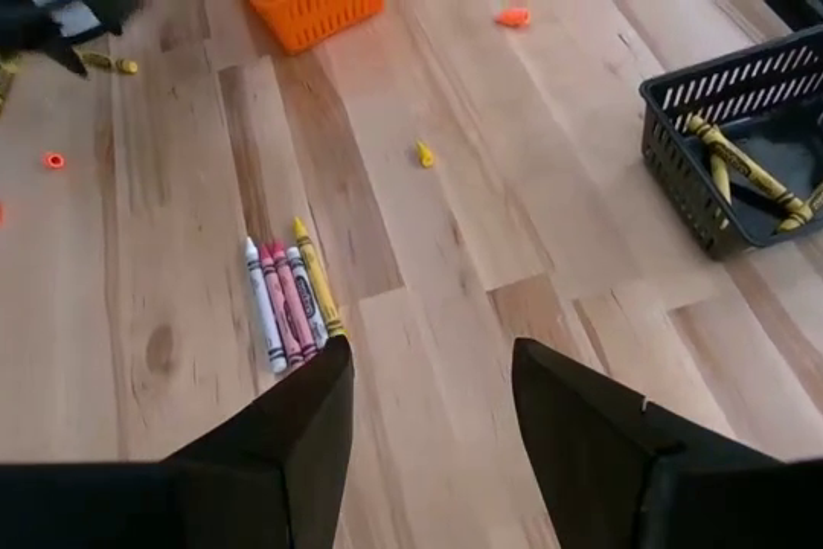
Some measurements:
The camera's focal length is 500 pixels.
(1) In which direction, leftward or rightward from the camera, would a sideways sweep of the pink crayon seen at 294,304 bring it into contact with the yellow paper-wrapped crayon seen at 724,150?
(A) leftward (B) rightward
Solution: (B) rightward
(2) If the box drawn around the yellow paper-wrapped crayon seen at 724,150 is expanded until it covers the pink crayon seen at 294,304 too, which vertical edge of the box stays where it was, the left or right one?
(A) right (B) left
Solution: (A) right
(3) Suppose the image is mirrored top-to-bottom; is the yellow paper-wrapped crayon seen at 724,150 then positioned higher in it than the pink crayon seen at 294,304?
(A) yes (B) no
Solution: (B) no
